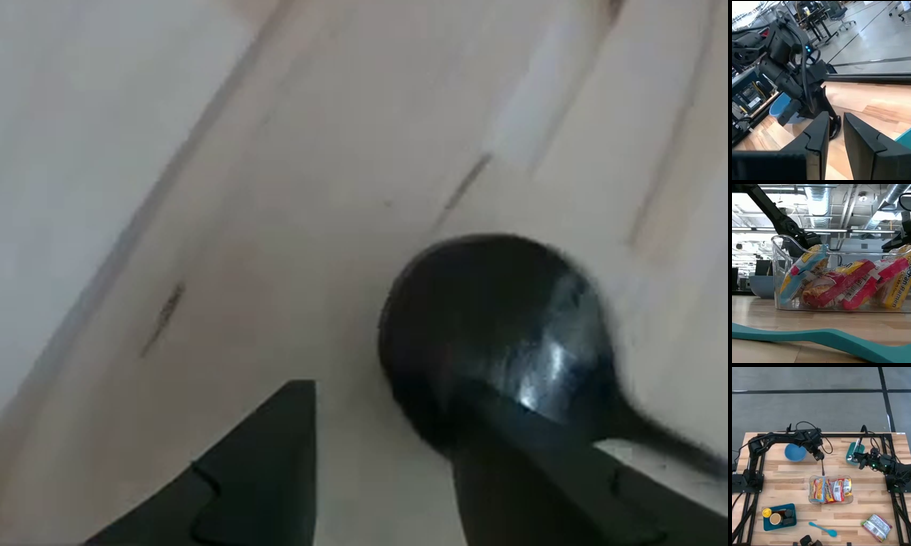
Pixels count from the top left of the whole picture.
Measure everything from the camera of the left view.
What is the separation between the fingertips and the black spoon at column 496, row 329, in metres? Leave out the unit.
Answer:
0.021
